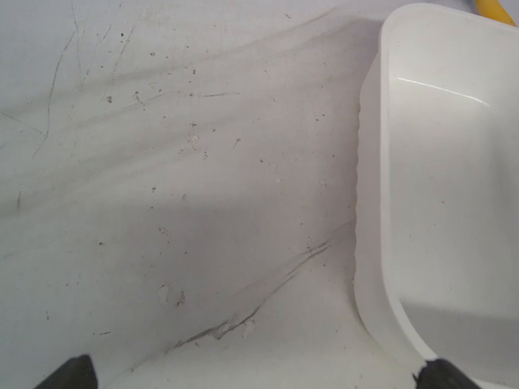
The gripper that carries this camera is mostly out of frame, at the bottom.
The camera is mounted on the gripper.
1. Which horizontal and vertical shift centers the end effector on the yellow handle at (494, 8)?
23.9 cm to the right / 8.5 cm up
